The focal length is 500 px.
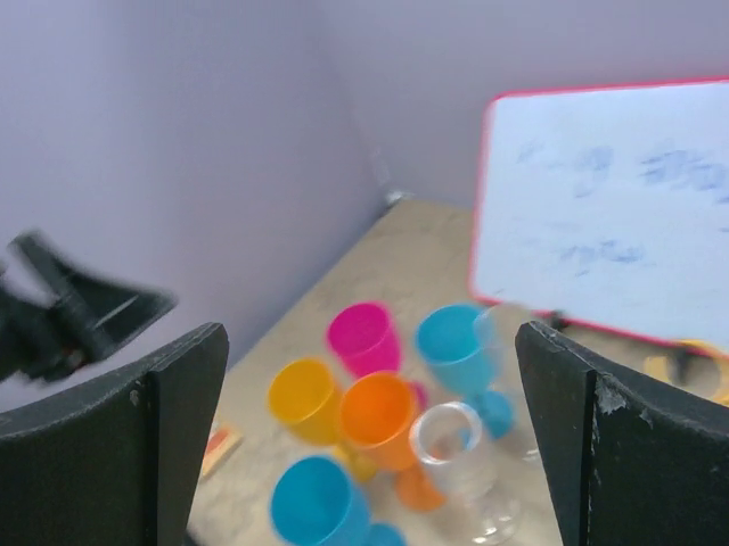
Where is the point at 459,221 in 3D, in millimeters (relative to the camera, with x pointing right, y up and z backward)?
(178, 97, -923)

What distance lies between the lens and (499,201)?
2.298 ft

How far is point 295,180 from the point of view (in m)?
0.926

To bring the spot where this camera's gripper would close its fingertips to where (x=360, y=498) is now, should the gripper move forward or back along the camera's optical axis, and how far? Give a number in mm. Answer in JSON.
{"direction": "forward", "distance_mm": 301}

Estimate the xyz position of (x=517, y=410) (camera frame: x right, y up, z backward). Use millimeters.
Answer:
(189, -169, -602)

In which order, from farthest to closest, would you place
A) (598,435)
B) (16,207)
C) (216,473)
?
(216,473)
(16,207)
(598,435)

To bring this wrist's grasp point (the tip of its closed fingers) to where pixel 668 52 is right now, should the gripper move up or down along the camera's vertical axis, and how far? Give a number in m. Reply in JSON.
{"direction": "up", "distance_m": 0.264}

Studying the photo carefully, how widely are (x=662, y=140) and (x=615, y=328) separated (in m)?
0.226

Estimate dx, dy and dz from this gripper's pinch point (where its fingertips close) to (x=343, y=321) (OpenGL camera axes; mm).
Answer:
(-27, -42, -461)

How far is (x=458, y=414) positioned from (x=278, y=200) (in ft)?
1.944

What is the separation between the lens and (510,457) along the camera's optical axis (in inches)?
22.28

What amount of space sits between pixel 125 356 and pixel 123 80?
0.410m

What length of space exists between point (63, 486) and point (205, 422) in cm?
5.9

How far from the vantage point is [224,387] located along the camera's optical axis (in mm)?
837

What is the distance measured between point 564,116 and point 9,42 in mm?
683

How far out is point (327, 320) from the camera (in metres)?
0.863

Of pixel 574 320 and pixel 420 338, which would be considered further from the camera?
pixel 574 320

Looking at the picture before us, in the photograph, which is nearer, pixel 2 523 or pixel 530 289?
pixel 2 523

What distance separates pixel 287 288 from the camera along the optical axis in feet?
3.179

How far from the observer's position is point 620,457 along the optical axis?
0.087 meters

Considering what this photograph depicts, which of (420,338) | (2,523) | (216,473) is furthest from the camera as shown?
(216,473)

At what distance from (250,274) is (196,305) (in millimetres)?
111

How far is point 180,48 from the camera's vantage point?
73.1cm

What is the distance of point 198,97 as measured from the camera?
767 mm

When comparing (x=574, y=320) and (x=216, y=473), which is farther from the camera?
(x=216, y=473)

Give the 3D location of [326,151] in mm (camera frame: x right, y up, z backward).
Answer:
(-73, 233, -959)

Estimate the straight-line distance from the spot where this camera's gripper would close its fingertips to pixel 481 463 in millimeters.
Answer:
322
